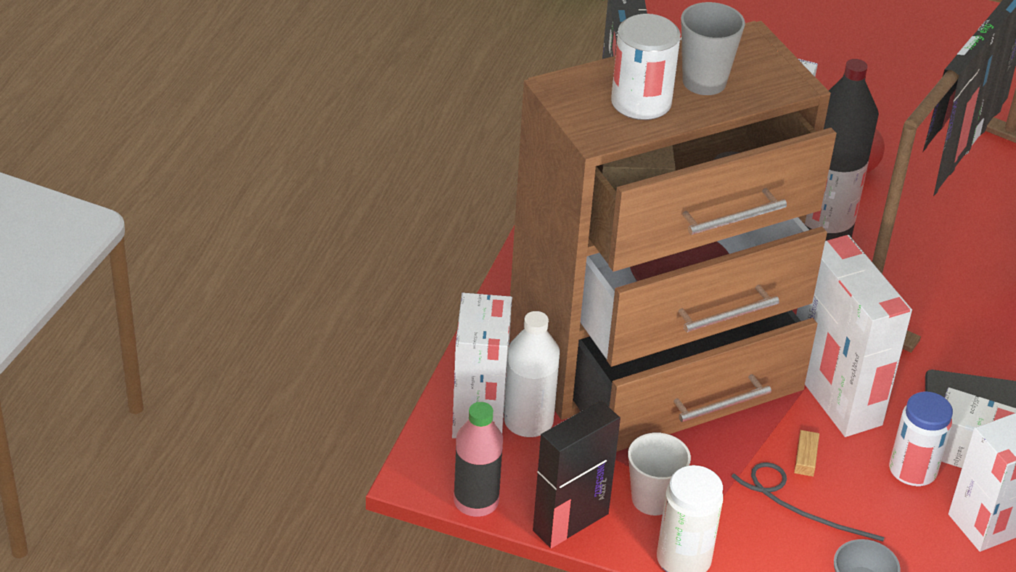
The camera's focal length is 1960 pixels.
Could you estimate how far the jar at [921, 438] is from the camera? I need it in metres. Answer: 2.50 m
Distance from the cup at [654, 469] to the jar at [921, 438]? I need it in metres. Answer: 0.34 m
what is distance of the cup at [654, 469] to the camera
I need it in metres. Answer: 2.53 m
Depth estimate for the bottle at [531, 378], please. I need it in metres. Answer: 2.52 m
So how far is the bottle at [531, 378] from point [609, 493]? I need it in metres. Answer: 0.18 m
